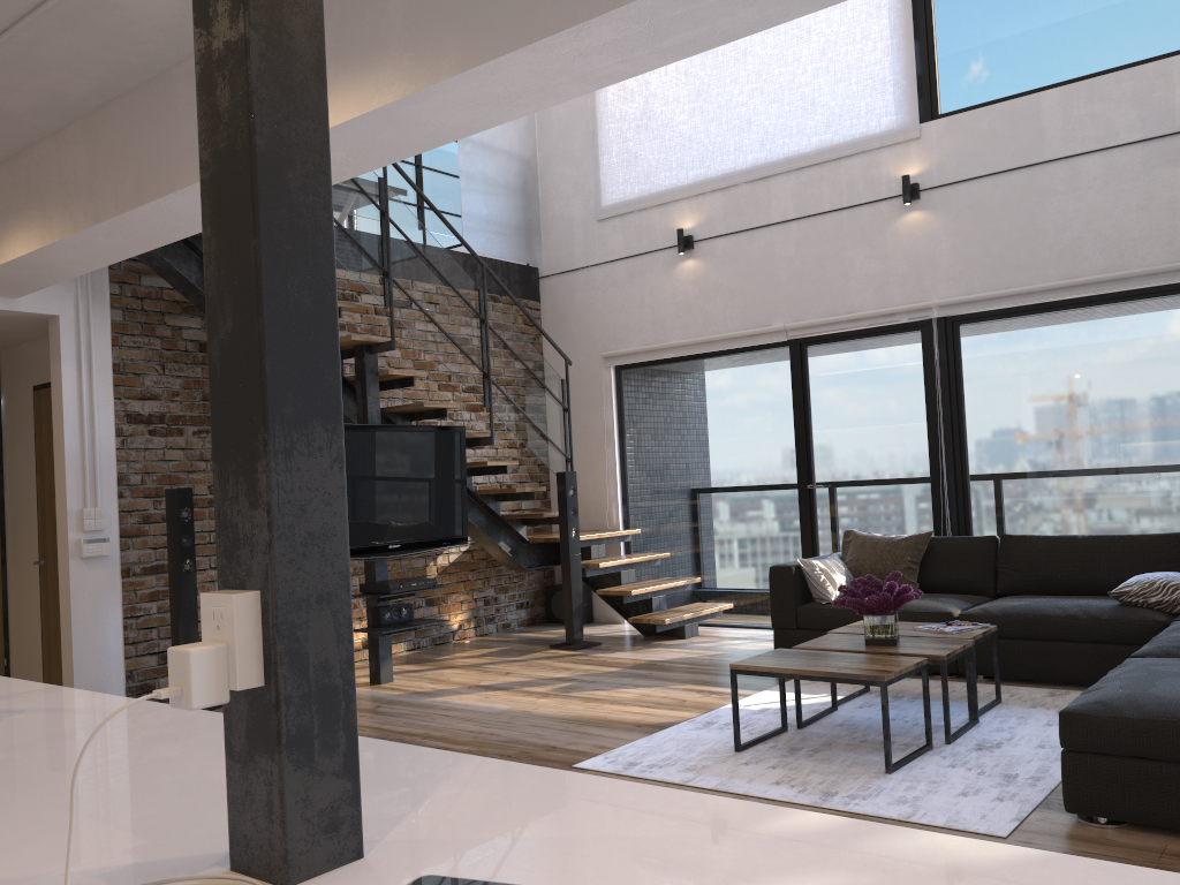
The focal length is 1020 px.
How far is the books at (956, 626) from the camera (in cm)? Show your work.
Edge pixels: (920, 631), (987, 623)
Physical size ≈ 30.6 cm
Apparent size = sqrt((987 - 920)^2 + (631 - 623)^2) = 67 px
Distance from the camera = focal length * physical size / apparent size = 1020 * 30.6 / 67 = 465.9 cm
